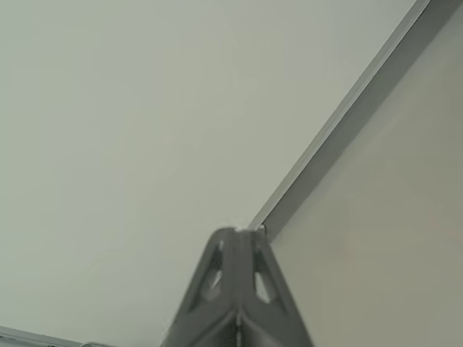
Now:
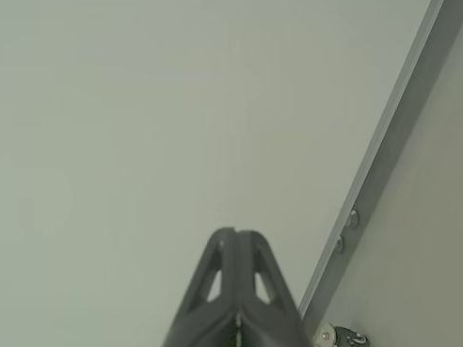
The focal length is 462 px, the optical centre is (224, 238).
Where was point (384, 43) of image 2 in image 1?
[331, 74]
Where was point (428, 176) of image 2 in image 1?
[339, 209]
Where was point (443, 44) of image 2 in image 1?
[381, 91]
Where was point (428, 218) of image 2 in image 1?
[330, 248]
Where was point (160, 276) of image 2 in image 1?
[55, 244]
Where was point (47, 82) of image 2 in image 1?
out of view
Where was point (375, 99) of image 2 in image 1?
[309, 123]
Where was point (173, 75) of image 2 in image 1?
[120, 40]
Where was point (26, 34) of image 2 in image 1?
out of view
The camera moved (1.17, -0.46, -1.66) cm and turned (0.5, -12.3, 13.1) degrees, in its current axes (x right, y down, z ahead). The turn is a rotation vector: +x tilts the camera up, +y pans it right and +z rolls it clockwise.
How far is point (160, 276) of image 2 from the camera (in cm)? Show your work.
In image 1: (55, 244)
Lens distortion: small
Without the rotation = (55, 244) rotated by (-0.5, 12.3, -13.1) degrees = (166, 273)
Shift in x = 166 - 160 = 6 px, too small to triangulate
Depth ≈ 89.4 cm
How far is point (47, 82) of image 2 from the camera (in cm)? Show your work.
In image 1: out of view, so can't triangulate
Depth ≈ 64.9 cm
